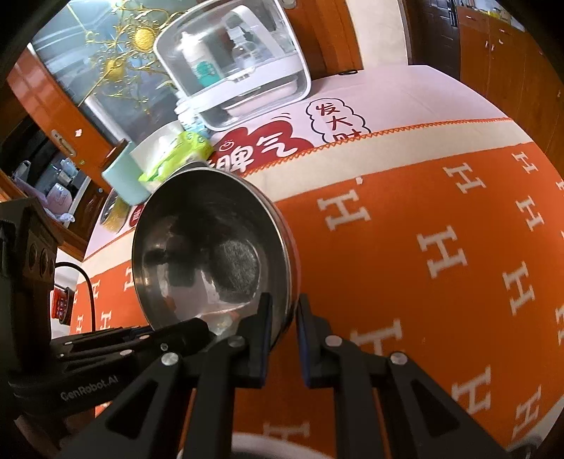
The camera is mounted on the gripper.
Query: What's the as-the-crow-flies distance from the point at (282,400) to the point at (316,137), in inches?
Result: 13.6
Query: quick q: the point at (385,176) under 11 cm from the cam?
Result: No.
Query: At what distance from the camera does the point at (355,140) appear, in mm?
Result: 273
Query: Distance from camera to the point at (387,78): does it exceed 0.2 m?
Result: Yes.
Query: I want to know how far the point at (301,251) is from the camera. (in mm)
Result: 221
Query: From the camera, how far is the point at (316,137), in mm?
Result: 306
